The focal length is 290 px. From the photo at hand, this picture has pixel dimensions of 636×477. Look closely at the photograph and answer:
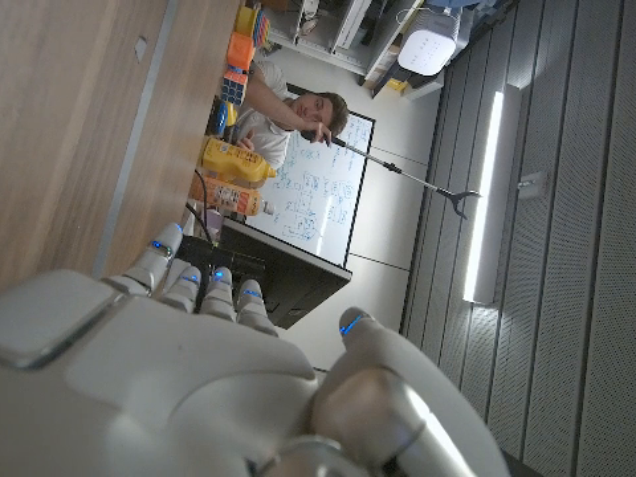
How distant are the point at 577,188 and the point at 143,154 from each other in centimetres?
180.1

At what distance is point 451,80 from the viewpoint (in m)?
2.602

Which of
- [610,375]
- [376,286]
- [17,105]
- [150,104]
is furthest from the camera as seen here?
[376,286]

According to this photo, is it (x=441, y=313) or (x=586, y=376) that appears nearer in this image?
(x=586, y=376)

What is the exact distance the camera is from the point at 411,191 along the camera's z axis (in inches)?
99.07

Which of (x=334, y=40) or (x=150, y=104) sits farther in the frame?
(x=334, y=40)

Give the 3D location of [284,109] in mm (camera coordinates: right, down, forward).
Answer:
(-141, -473, 1167)

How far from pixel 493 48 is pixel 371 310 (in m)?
1.898

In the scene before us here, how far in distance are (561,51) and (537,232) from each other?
910mm

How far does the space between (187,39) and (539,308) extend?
173.0 centimetres

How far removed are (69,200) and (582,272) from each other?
174.8cm

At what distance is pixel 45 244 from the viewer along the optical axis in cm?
15.1

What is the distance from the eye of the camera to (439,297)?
82.69 inches

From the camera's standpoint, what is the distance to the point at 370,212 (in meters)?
2.410

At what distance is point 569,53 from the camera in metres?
1.709

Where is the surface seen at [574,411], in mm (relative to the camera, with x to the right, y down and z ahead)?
(981, 624, 1282)

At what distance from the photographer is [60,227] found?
162 mm

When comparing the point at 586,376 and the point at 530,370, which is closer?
the point at 586,376

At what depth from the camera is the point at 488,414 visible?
158.8 centimetres

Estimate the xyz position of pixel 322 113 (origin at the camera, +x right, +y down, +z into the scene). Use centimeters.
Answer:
(1.1, -50.3, 130.5)

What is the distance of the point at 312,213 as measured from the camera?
2041mm

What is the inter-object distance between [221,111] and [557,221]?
1.593 metres

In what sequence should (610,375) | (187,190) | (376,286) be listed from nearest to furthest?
(187,190)
(610,375)
(376,286)
